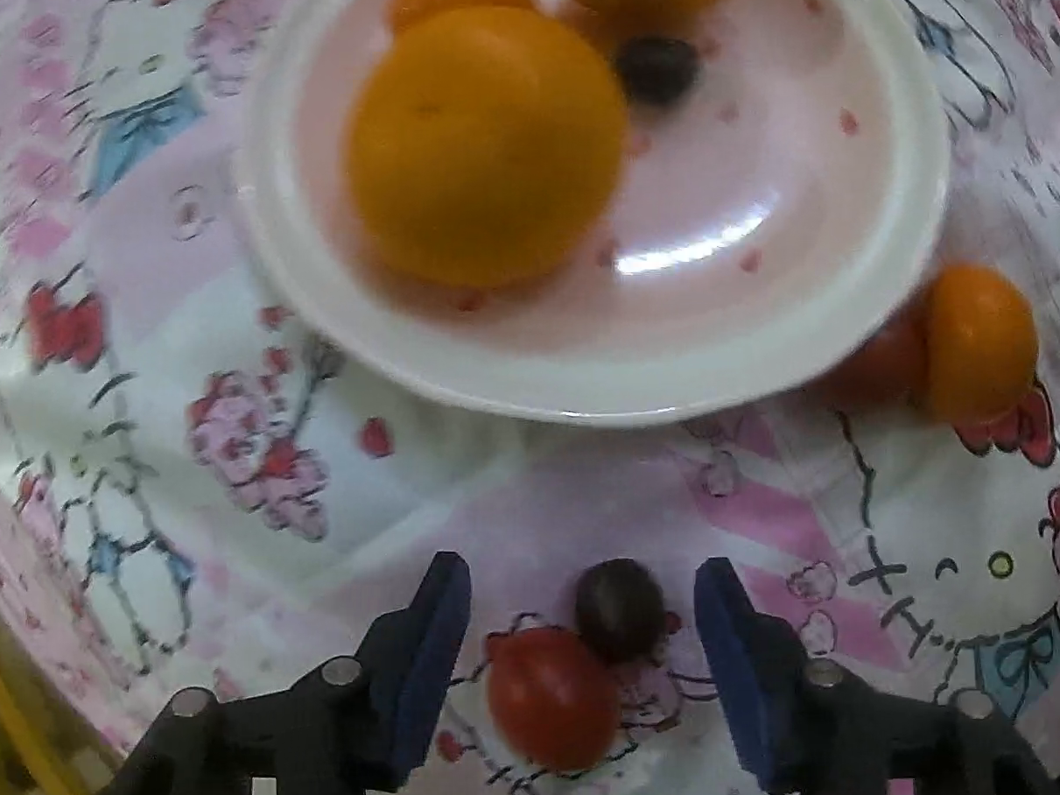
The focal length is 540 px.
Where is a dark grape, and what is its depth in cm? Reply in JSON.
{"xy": [619, 608], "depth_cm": 12.4}
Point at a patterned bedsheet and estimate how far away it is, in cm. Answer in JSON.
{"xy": [420, 501], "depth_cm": 13.1}
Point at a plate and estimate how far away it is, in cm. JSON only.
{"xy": [910, 159], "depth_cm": 11.3}
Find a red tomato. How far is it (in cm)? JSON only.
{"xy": [551, 698], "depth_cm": 11.1}
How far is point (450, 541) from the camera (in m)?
0.131
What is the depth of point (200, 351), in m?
0.122
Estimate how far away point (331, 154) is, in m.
0.124
